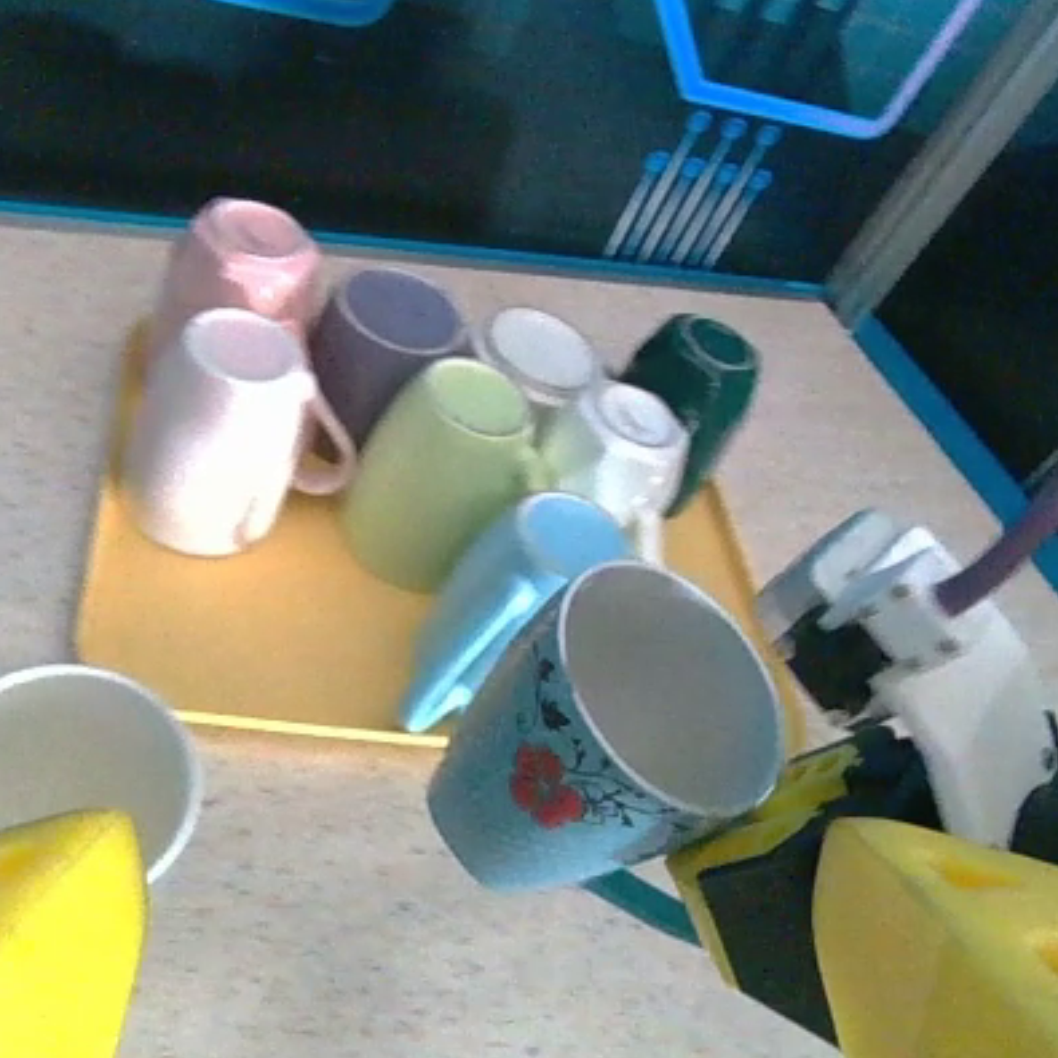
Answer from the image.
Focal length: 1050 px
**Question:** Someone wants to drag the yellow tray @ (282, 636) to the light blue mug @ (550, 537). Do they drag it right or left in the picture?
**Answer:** Right

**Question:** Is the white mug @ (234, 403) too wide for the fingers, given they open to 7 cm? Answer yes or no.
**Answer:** Yes

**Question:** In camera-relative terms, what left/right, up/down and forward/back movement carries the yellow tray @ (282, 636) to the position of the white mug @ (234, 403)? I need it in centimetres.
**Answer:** 1.4 cm to the left; 10.7 cm up; 4.2 cm back

